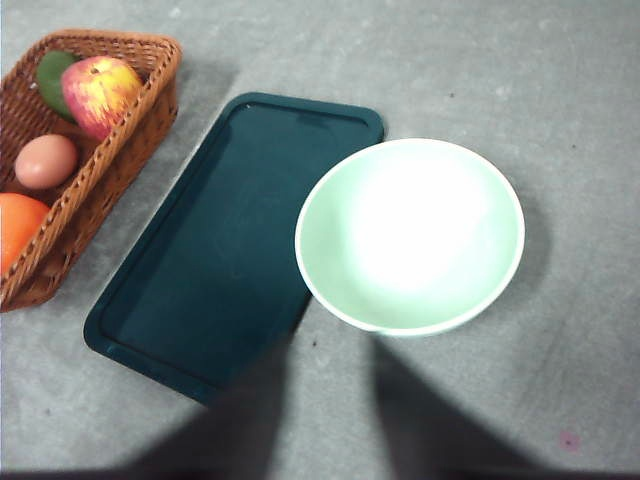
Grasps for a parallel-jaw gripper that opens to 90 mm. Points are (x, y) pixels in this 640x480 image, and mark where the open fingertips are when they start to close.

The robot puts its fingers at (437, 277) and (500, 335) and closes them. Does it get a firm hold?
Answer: Yes

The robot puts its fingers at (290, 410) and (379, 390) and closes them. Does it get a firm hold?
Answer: No

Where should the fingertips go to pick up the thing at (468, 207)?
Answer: [[293, 269], [357, 257]]

